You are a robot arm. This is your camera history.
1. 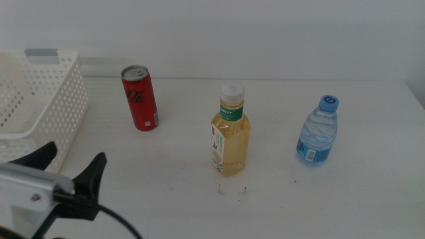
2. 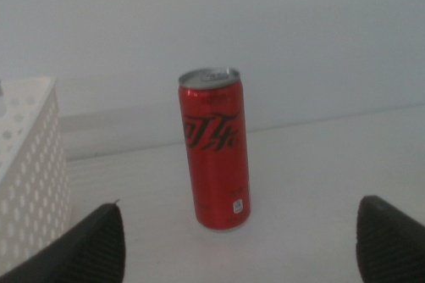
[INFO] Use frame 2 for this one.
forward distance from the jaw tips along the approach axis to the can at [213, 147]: 0.189 metres
